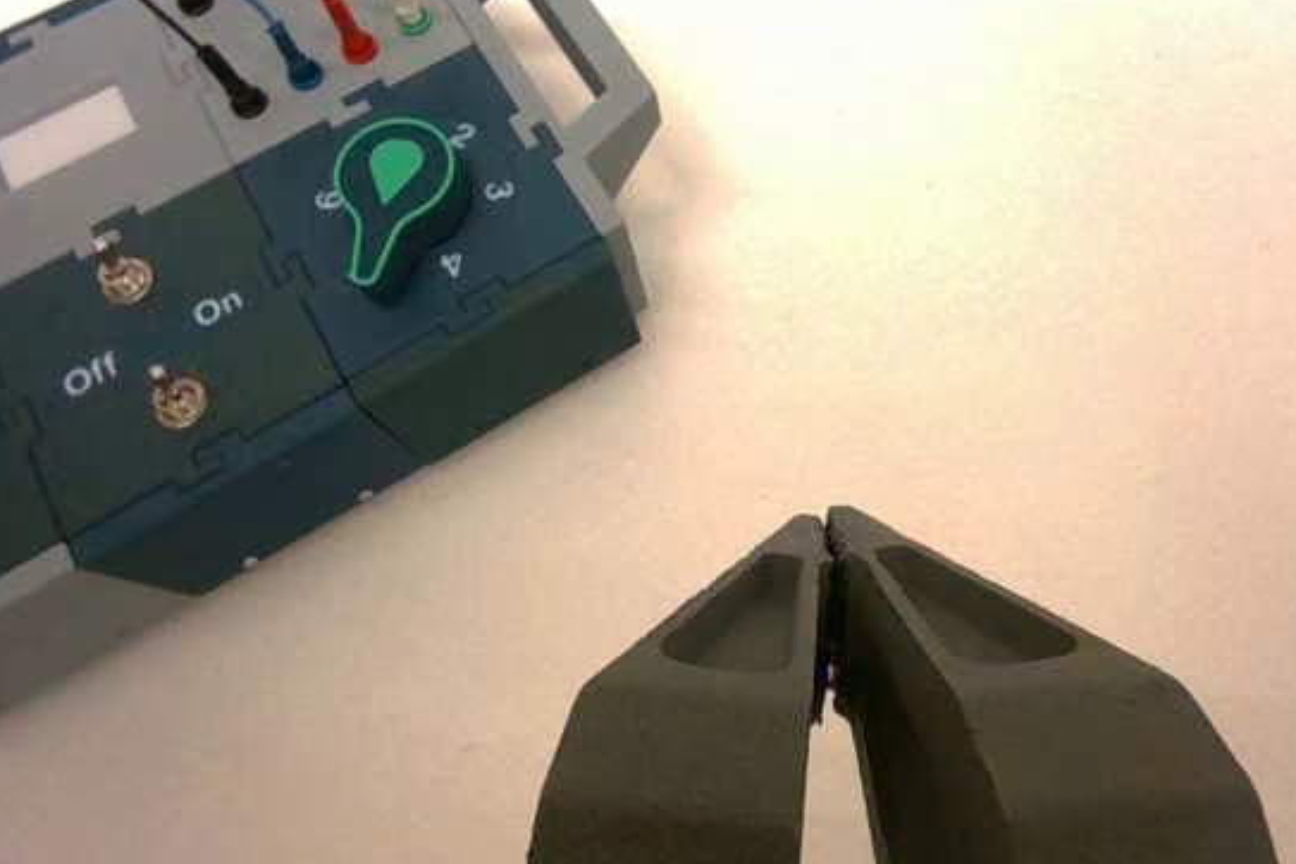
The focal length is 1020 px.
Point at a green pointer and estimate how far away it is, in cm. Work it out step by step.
Position in the image: (397, 173)
Opposite edges: (393, 117), (412, 269)
Apparent size = sqrt((412 - 393)**2 + (269 - 117)**2) = 153 px
Real size ~ 5.4 cm
Distance from the camera = focal length * real size / apparent size = 1020 * 5.4 / 153 = 36.0 cm
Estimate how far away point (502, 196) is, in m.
0.364
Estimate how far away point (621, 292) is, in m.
0.381
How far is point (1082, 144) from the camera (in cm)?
47.0
